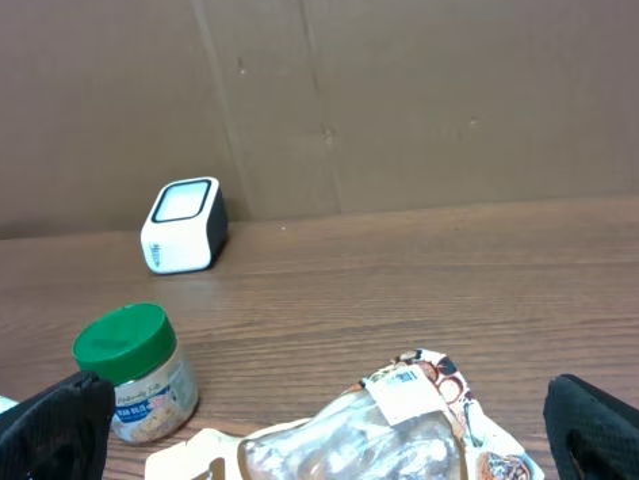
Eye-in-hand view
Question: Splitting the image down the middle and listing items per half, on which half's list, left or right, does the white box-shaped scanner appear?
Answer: left

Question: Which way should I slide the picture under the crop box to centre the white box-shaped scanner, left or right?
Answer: right

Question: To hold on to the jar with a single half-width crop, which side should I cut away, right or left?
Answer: right

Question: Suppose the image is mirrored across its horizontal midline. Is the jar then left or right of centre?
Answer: left

